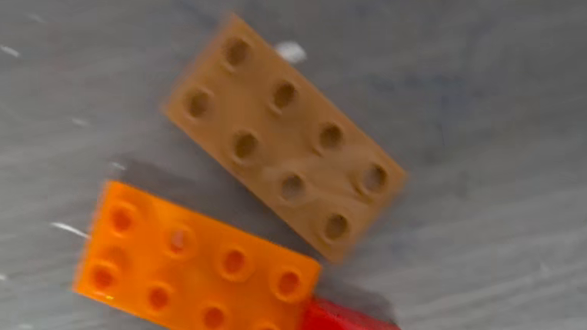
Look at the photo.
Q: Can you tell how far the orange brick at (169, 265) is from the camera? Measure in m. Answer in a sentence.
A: The estimated depth of the orange brick at (169, 265) from the camera is 0.142 metres.
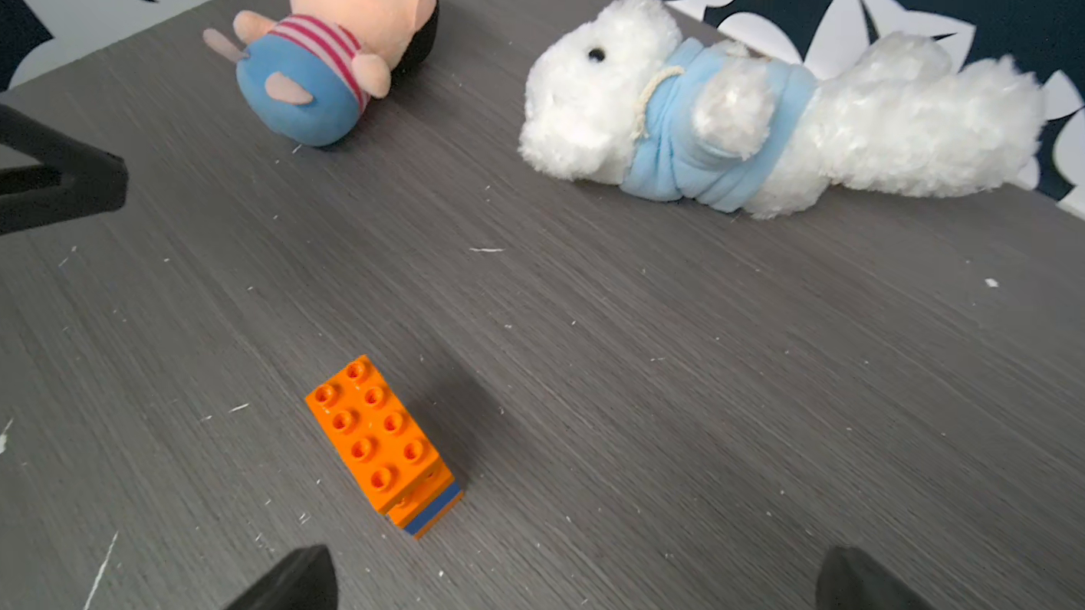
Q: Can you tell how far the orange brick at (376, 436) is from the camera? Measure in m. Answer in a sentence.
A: The estimated depth of the orange brick at (376, 436) from the camera is 0.228 metres.
